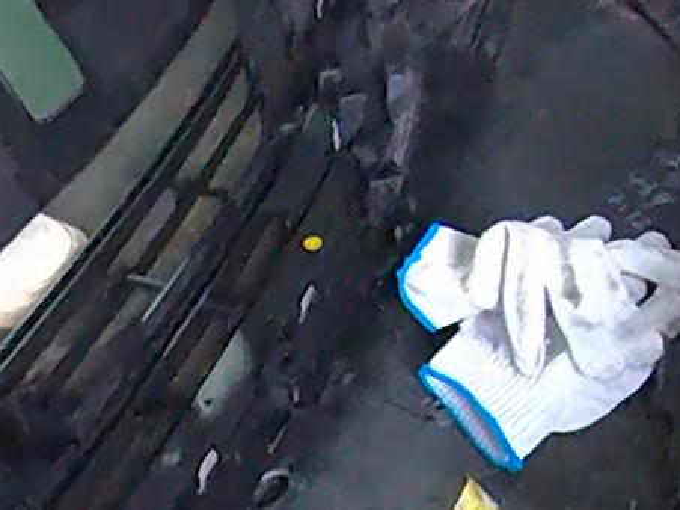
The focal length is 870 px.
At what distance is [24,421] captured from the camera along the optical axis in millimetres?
506

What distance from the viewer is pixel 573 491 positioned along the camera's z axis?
471mm

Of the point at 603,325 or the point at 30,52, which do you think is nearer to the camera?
the point at 603,325

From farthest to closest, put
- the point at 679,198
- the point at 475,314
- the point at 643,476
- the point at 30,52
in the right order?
the point at 679,198
the point at 30,52
the point at 475,314
the point at 643,476

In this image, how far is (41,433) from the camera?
49.9cm

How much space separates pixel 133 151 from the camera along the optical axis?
2.397ft

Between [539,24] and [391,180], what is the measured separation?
1.275 ft

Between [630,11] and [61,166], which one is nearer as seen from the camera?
[61,166]

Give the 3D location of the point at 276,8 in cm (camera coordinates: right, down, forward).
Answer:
(-6.0, -23.3, 82.1)

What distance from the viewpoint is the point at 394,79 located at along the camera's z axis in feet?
2.332

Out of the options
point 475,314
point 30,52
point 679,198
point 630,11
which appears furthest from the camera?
point 630,11

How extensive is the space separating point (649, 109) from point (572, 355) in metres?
0.289

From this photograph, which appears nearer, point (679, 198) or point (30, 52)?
point (30, 52)

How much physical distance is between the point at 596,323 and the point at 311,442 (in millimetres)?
182

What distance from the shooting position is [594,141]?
0.822 m

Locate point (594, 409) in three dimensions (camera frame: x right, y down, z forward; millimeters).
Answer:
(148, 90, 498)

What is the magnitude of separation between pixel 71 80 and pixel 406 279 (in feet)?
0.905

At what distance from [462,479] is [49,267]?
325 millimetres

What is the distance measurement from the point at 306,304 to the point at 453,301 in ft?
0.315

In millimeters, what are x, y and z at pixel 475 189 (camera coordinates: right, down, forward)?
(163, -79, 1036)

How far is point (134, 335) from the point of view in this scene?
55.3 centimetres

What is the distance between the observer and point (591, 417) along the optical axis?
0.499m

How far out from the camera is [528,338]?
20.15 inches
